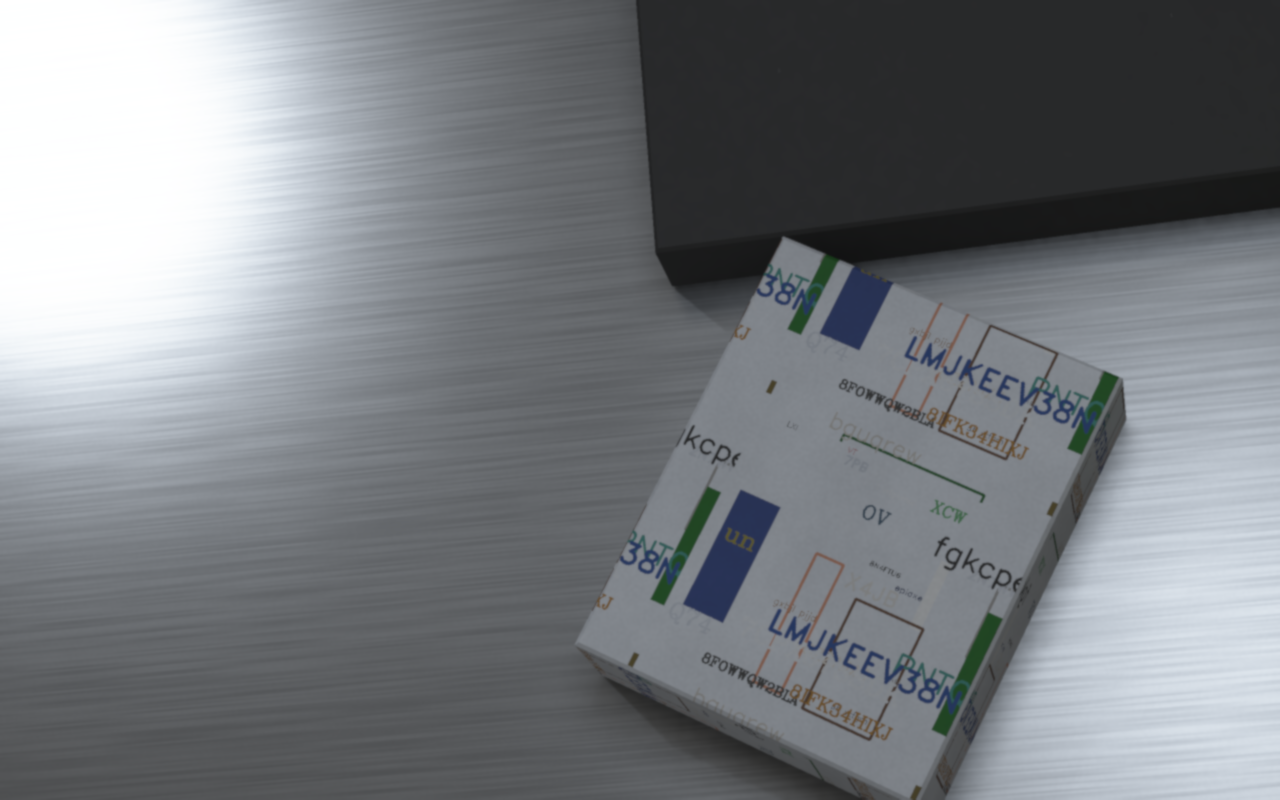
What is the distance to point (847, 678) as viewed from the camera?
1.923 ft

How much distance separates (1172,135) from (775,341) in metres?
0.09

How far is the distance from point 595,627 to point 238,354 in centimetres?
11.8

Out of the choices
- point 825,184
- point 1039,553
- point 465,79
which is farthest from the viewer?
point 465,79

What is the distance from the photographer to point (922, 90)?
2.062 feet

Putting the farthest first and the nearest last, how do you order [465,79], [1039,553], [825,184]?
[465,79] > [825,184] > [1039,553]

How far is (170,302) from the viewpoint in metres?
0.67

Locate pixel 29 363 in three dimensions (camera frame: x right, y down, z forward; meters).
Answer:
(-0.138, -0.008, 0.673)

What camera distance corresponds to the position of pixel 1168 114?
617 millimetres

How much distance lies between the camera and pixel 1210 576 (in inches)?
24.00

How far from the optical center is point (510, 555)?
0.64 metres

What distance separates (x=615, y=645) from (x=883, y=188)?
4.43 inches

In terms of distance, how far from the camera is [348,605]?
641 millimetres

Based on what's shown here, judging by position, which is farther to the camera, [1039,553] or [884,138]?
[884,138]

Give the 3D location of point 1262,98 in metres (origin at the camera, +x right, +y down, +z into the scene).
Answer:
(0.129, -0.062, 0.614)

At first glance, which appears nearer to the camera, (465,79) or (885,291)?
(885,291)

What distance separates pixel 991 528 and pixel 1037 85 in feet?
0.33

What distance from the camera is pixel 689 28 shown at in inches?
25.31

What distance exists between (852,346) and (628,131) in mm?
88

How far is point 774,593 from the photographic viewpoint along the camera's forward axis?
594 mm

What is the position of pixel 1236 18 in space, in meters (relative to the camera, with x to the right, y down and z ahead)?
(0.125, -0.080, 0.621)
